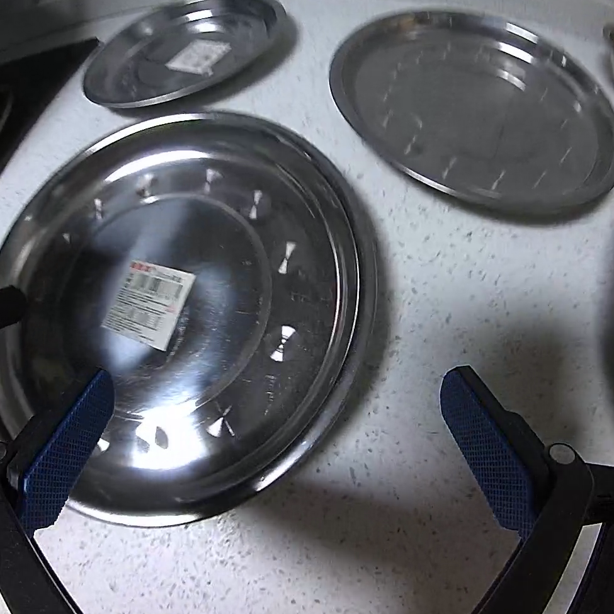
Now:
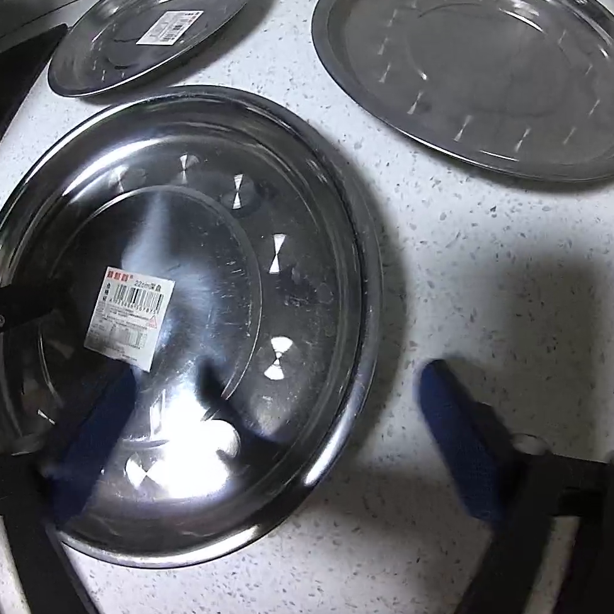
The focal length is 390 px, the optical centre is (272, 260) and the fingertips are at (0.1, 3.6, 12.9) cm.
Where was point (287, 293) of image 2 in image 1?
[293, 290]
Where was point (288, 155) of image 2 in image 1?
[302, 177]
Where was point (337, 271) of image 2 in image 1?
[337, 275]
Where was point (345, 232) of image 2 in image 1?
[347, 243]
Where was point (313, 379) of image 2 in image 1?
[312, 362]
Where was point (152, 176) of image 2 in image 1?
[178, 185]
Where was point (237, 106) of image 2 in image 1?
[260, 131]
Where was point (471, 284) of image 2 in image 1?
[448, 293]
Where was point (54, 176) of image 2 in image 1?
[83, 175]
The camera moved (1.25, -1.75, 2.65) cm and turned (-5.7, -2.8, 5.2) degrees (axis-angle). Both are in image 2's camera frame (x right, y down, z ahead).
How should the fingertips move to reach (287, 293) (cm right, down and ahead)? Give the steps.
Same point in image 1: (293, 290)
Lens distortion: small
Without the rotation = (293, 290) rotated by (5.7, 2.8, -5.2) degrees = (313, 248)
Disparity in y = 248 − 293 = -45 px
Pixels from centre = 248 − 260 = -12 px
Depth = (focal length × move down − pixels from centre × move ahead) / disparity = (390 × (-1.75) − (-12) × 2.65) / (-45) = (-682.5 − (-31.8)) / (-45) = -650.7 / (-45) = 14.5 cm
Right of the camera = (x − centre x) × depth / focal length = (287 − 272) × 14.5 / 390 = 0.6 cm
Down from the camera = (y − centre y) × depth / focal length = (293 − 260) × 14.5 / 390 = 1.2 cm
From the fingertips = (right, down, depth) − fingertips = (0.6, 1.2, 14.5) − (0.1, 3.6, 12.9) = (0.5, -2.4, 1.6) cm
Would the fingertips close on that exact spot? no
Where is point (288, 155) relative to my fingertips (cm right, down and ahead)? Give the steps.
Same point in image 1: (302, 177)
Lens distortion: small
Without the rotation = (302, 177) rotated by (5.7, 2.8, -5.2) degrees = (313, 132)
Disparity in x = 313 − 288 = 25 px
Pixels from centre = 313 − 272 = 41 px
Depth = (focal length × move right − pixels from centre × move ahead) / disparity = (390 × 1.25 − 41 × 2.65) / 25 = (487.5 − 108.65) / 25 = 378.85 / 25 = 15.2 cm
Right of the camera = (x − centre x) × depth / focal length = (288 − 272) × 15.2 / 390 = 0.6 cm
Down from the camera = (y − centre y) × depth / focal length = (155 − 260) × 15.2 / 390 = -4.1 cm
From the fingertips = (right, down, depth) − fingertips = (0.6, -4.1, 15.2) − (0.1, 3.6, 12.9) = (0.5, -7.7, 2.3) cm
Would the fingertips close on that exact spot? no
